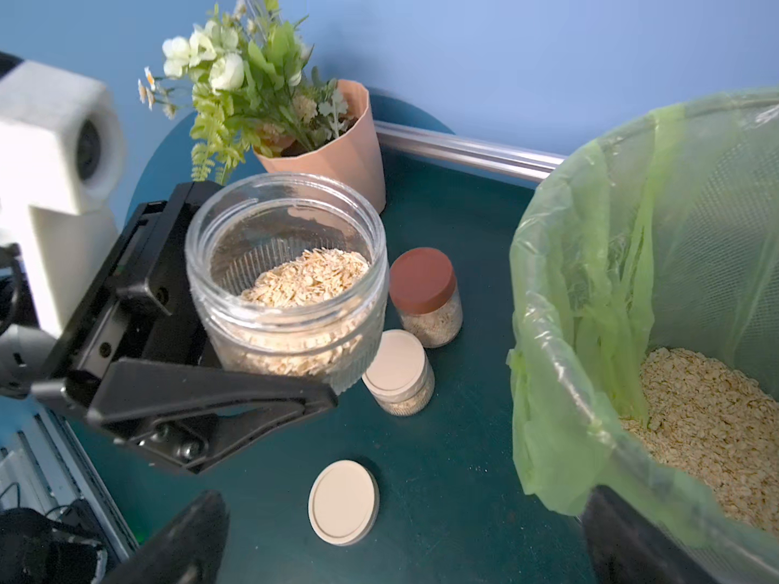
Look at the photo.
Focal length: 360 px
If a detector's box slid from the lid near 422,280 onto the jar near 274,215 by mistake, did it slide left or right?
left

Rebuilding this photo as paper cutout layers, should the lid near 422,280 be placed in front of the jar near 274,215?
no

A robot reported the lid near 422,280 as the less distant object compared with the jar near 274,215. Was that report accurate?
no

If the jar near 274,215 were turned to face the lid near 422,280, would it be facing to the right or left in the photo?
right

